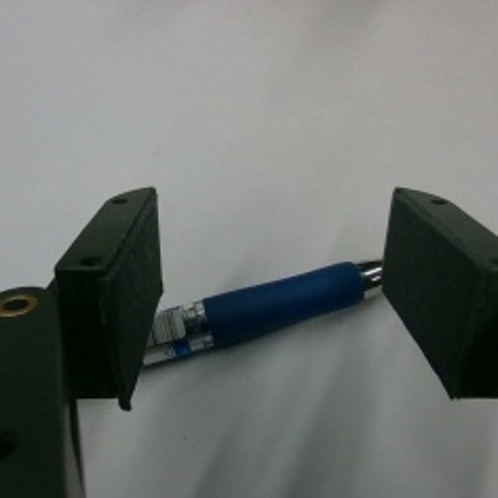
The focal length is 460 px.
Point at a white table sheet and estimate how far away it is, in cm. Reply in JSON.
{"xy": [235, 96], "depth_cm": 16.4}
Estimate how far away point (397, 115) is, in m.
0.153
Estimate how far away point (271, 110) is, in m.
0.158
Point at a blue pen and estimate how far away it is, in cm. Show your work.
Pixel: (275, 298)
Edge pixels: (255, 284), (267, 331)
Apparent span = √((267 − 255)² + (331 − 284)²) = 49 px
Physical span ≈ 1.2 cm
Distance = focal length × physical span ÷ apparent span = 460 × 1.2 ÷ 49 = 11.3 cm
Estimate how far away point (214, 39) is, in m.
0.182
